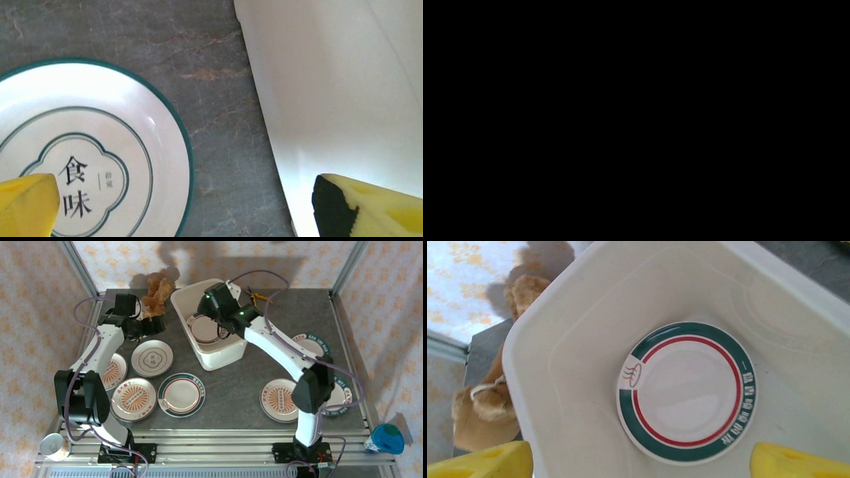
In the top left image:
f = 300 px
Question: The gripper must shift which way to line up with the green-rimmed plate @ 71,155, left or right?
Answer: Left

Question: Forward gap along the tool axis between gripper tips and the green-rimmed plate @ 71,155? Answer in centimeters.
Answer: 10.0 centimeters

